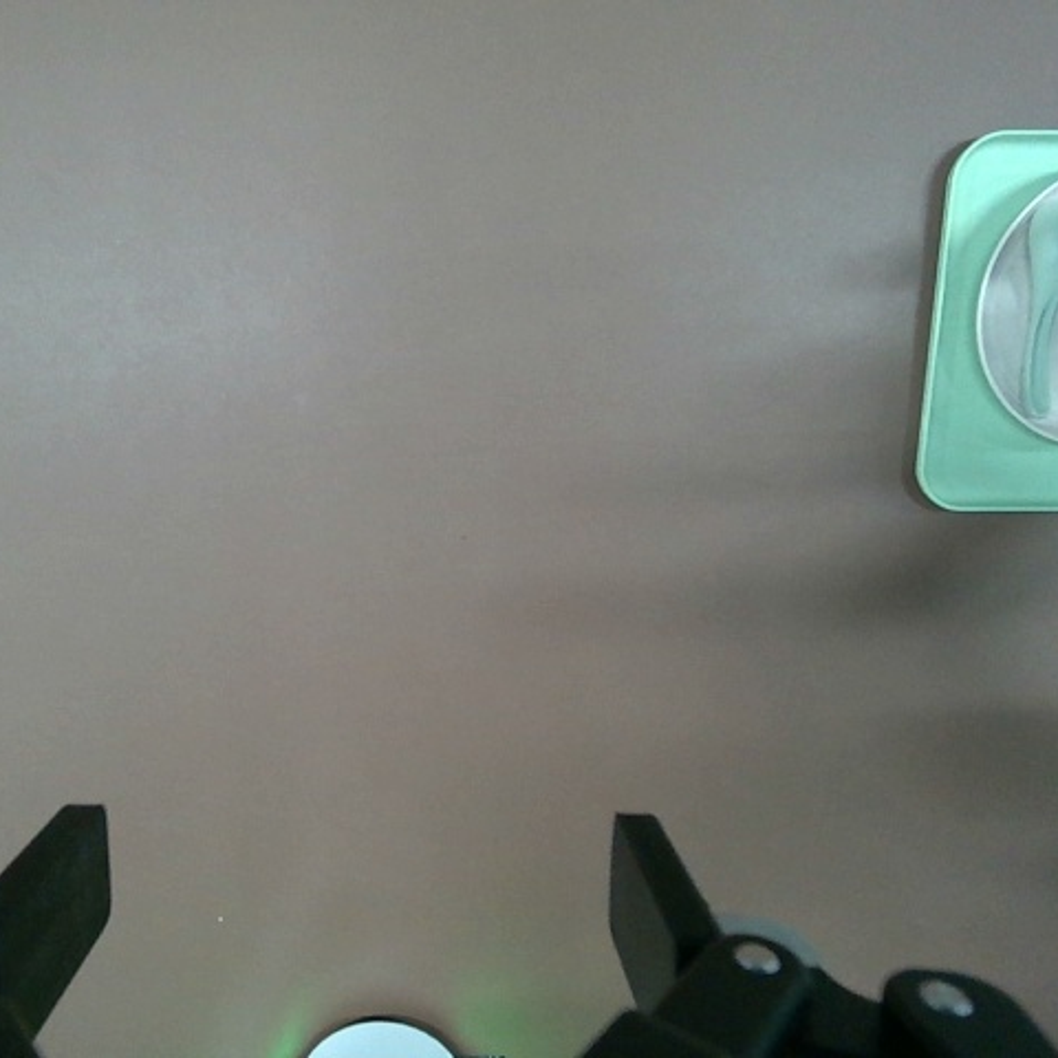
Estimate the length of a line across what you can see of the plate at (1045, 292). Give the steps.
True size ~ 17.0 cm
Endpoints: (1045, 190), (1045, 435)
Size in the image = 435 - 190 = 245 px
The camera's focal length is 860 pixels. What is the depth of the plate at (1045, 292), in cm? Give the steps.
Depth = focal length * true size / size in the image = 860 * 17.0 / 245 = 59.7 cm
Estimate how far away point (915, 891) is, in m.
0.70
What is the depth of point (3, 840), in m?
0.69
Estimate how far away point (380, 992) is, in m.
0.71
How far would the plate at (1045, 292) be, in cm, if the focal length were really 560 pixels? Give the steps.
Depth = focal length * true size / size in the image = 560 * 17.0 / 245 = 38.9 cm
